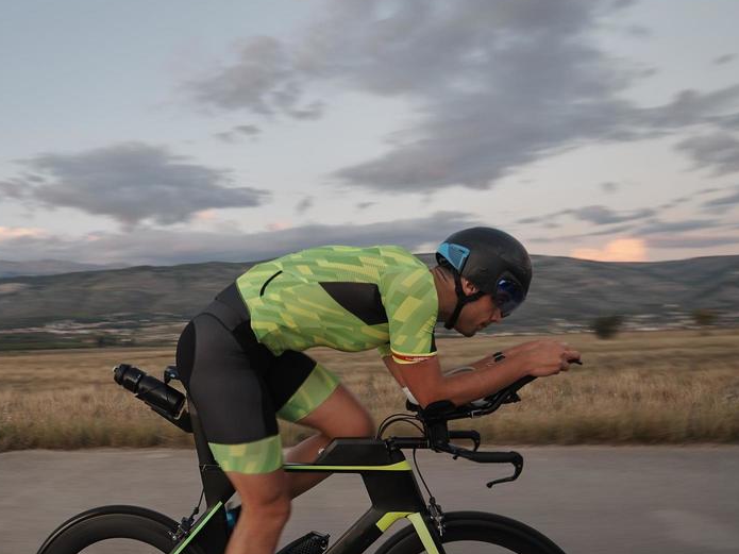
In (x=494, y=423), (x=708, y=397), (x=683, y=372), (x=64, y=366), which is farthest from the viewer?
(x=64, y=366)

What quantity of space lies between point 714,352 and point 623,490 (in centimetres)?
3429

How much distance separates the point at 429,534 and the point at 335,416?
1.68 feet

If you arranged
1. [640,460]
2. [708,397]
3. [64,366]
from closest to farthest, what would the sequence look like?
1. [640,460]
2. [708,397]
3. [64,366]

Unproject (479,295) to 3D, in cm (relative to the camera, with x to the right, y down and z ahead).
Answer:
(32, 7, 268)

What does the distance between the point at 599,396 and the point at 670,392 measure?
93 cm

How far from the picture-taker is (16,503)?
552 centimetres

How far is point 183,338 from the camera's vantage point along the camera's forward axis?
8.72ft

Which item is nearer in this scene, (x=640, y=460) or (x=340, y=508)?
(x=340, y=508)

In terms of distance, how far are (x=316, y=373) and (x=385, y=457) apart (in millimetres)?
406

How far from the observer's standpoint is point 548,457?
752 centimetres

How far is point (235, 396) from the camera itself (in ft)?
8.38

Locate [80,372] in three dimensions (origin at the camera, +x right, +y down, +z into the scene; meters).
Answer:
(-13.56, 4.44, 36.52)

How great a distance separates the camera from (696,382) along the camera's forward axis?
1674cm

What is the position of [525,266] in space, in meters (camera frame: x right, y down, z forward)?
(0.48, -0.02, 2.78)

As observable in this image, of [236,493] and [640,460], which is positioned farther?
[640,460]

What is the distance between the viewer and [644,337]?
61320 millimetres

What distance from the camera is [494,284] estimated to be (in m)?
2.67

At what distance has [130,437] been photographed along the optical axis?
8.58 metres

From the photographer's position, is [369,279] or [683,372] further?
[683,372]

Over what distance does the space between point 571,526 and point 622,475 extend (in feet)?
5.69

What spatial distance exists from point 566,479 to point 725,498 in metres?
1.09

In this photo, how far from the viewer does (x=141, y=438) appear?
8587mm
